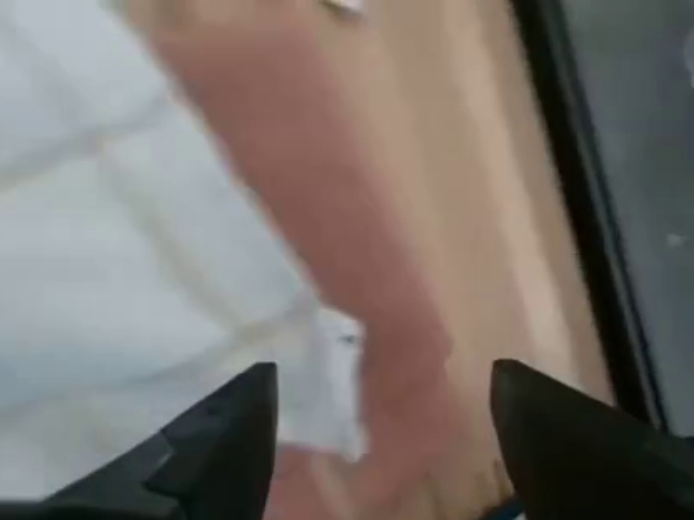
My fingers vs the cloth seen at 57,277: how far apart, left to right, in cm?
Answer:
Left 10.5 centimetres.
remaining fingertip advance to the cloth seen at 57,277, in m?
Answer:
Roughly 0.078 metres.
